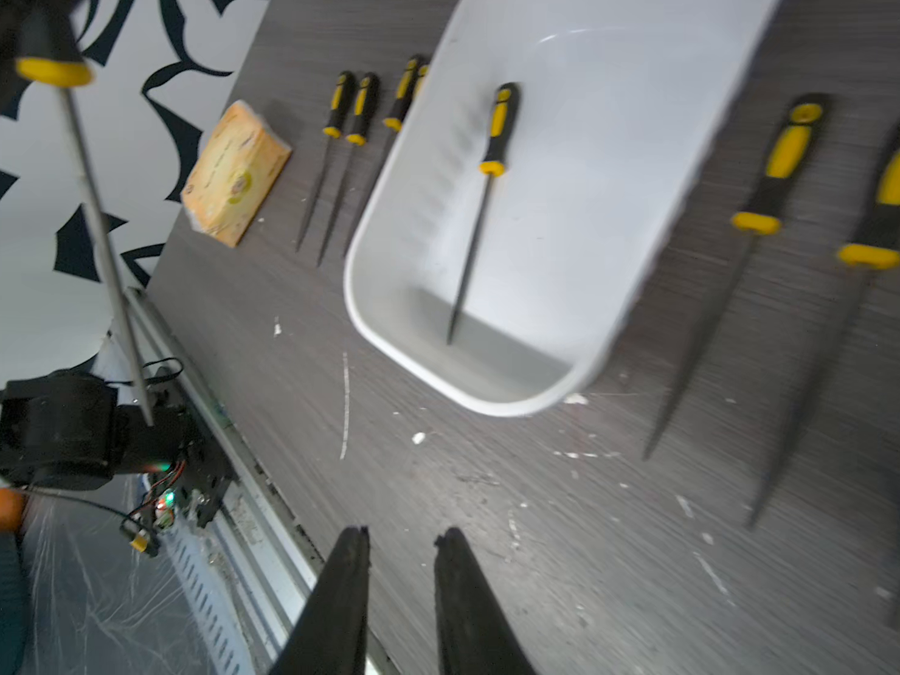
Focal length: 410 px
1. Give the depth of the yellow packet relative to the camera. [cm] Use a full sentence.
In camera coordinates, the yellow packet has a depth of 42.8cm.
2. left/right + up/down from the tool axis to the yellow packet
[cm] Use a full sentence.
You point straight at the yellow packet after moving 17.4cm to the left and 3.6cm up.
